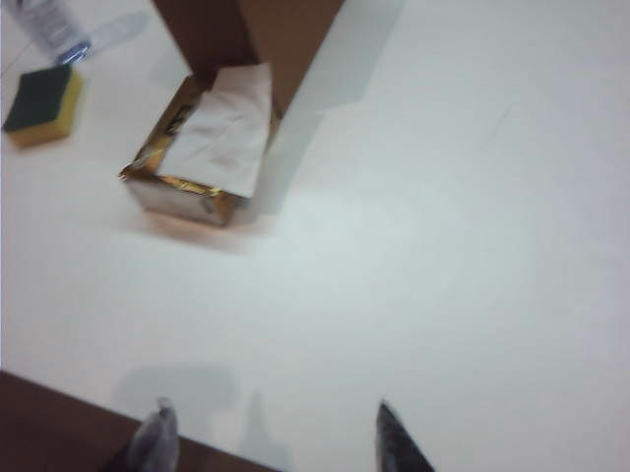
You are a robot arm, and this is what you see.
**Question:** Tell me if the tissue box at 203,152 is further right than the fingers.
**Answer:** No

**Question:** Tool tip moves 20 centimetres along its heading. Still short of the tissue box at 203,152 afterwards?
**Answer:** Yes

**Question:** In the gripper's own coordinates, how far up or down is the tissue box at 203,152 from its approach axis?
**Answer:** Down: 6.7 centimetres

